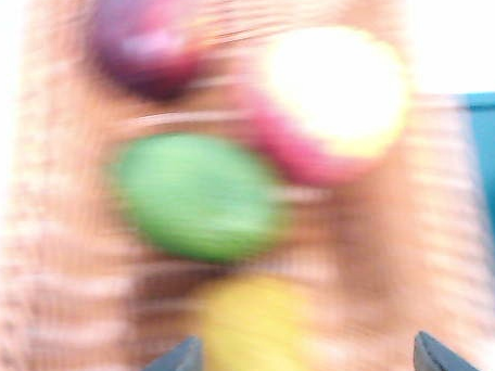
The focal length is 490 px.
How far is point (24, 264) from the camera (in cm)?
20.5
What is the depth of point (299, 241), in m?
0.275
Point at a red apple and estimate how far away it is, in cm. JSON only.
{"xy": [325, 93], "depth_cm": 22.9}
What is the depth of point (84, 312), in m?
0.235
